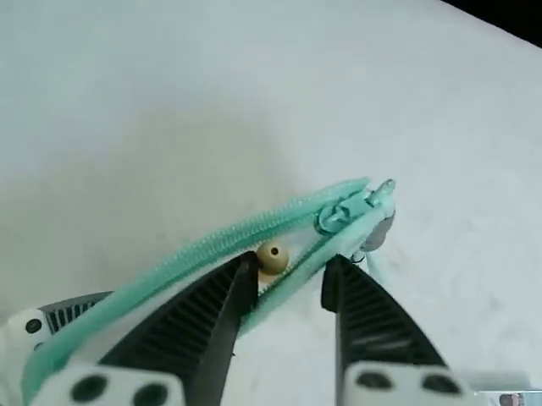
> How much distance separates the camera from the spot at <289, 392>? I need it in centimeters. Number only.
29.0
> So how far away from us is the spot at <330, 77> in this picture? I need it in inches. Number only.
13.4
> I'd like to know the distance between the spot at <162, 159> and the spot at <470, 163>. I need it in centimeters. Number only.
26.1
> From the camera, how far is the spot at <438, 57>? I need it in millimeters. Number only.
345
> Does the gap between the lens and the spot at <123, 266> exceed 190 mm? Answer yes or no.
yes
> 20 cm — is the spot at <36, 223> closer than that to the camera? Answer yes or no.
no
